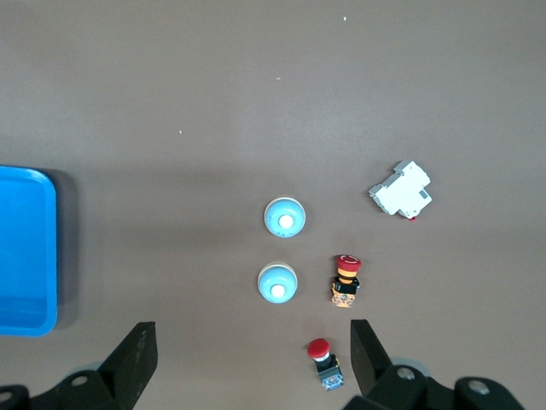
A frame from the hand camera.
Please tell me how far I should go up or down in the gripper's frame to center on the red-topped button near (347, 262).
6.7 cm down
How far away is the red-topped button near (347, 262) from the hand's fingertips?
36.8 cm
